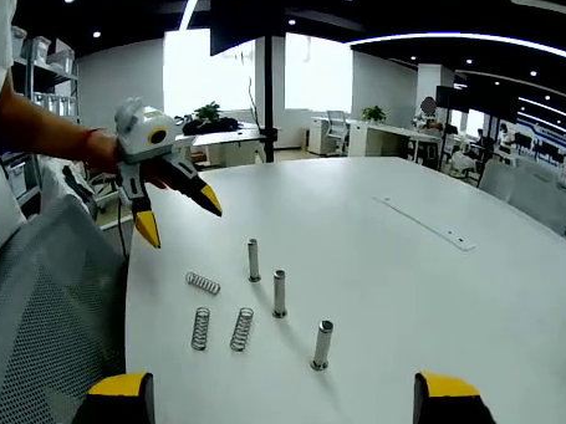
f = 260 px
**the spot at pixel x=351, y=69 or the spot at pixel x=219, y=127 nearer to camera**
spot at pixel x=219, y=127

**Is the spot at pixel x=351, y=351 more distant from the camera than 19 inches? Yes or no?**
No.

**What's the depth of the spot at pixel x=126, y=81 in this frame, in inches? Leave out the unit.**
140.0

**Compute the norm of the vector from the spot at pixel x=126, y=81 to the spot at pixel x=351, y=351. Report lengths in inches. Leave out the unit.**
196.2

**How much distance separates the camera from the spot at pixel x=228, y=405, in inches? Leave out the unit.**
6.9

